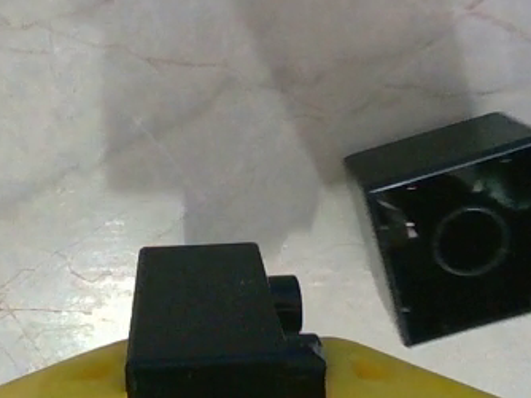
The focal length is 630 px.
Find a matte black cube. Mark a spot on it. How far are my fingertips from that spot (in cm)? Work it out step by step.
Where the fingertips would meet: pixel (228, 375), depth ≈ 9.3 cm
Matte black cube: pixel (460, 196), depth ≈ 10.4 cm
Ahead = object depth - fingertip depth = 10.4 - 9.3 = 1.1 cm
Right of the fingertips ≈ 3.9 cm
Down from the fingertips ≈ -2.6 cm
Total distance = √(ahead² + right² + down²) = √(1.1² + 3.9² + (-2.6)²) = 4.8 cm
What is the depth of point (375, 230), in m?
0.104
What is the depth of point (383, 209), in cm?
10.3
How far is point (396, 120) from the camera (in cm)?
12.4
